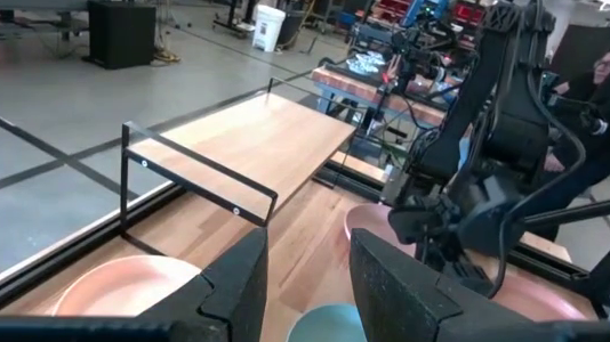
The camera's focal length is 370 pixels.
gripper lateral delta to the pale pink plate at x=129, y=284 - Left 20 cm
Cam-frame TCP up/down to face the pale pink plate at x=129, y=284 - Down
remaining stroke from the gripper tips to the pale pink plate at x=129, y=284 - 29 cm
